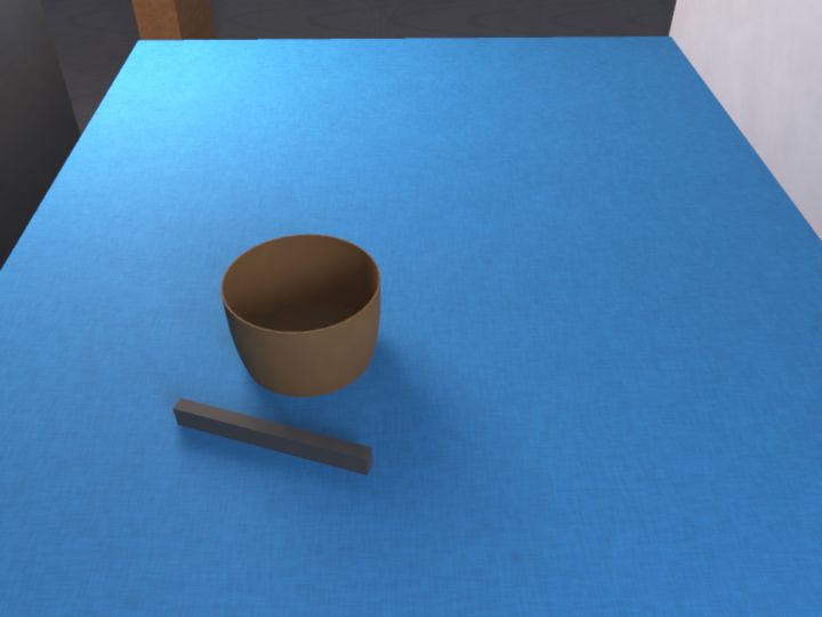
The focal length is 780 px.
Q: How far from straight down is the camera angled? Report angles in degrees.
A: 49 deg
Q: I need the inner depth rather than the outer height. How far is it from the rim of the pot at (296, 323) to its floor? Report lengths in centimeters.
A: 8.1 cm
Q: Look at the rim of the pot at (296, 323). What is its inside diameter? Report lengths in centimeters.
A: 14.4 cm
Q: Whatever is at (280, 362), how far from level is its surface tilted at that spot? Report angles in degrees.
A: 86 deg
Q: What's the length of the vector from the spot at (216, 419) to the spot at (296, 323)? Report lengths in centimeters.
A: 15.2 cm
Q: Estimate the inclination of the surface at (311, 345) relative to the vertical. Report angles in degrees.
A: 1 deg
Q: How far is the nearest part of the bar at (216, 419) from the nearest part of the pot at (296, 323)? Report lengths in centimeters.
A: 4.4 cm
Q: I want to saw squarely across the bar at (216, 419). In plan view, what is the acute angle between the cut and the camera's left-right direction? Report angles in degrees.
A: 72 deg
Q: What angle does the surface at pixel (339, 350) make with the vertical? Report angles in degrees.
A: 3 deg
